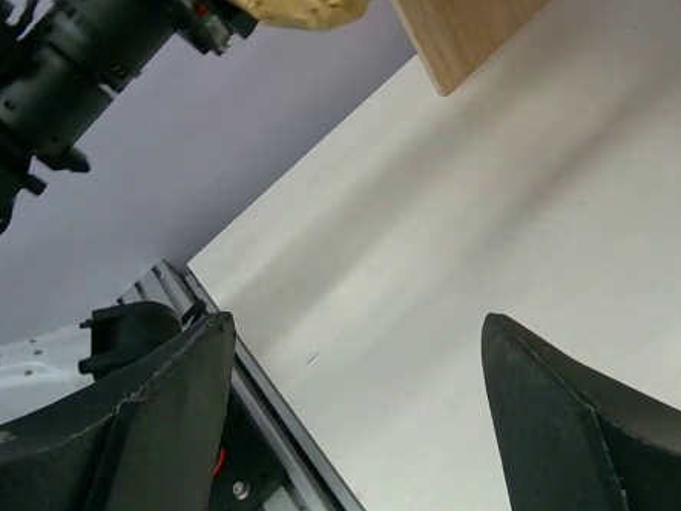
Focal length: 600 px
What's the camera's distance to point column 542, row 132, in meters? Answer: Approximately 0.579 meters
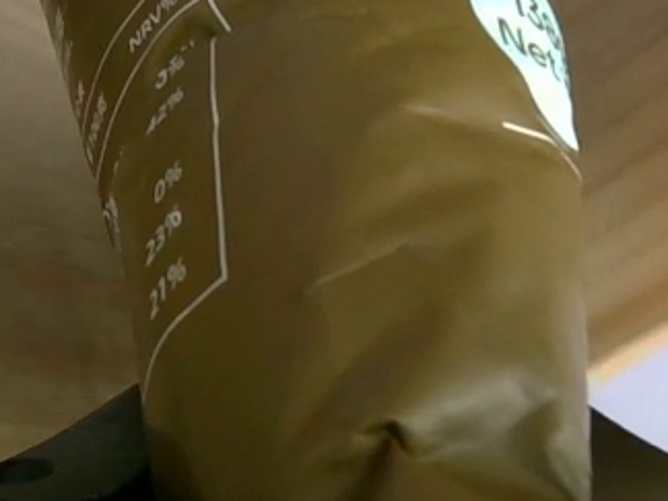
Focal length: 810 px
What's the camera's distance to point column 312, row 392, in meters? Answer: Approximately 0.066 meters
